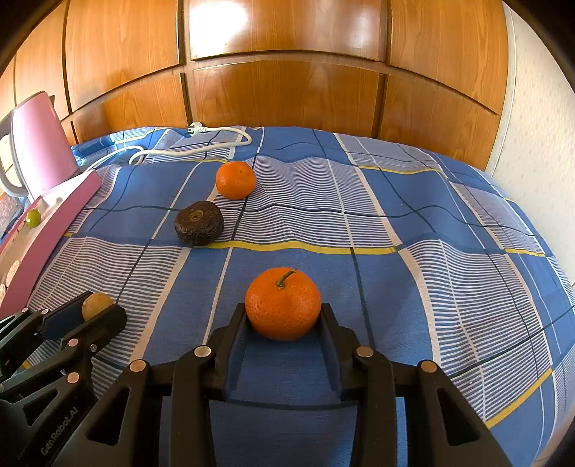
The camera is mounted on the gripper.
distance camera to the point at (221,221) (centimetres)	16
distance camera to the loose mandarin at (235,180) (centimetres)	19
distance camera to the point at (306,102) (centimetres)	35
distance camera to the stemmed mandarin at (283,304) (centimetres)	10
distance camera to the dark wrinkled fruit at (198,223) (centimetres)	15
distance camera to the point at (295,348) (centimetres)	11
